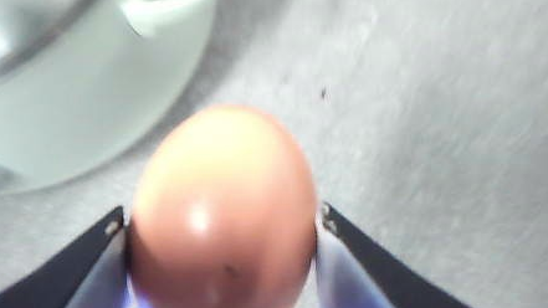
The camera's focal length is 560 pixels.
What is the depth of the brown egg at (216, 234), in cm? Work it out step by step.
Actual size ~ 4.0 cm
Opposite edges: (129, 234), (315, 234)
Size in pixels = 315 - 129 = 186 px
Distance from the camera = focal length * actual size / size in pixels = 560 * 4.0 / 186 = 12.0 cm
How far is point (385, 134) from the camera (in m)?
0.320
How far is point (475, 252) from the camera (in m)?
0.292
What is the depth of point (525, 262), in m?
0.286
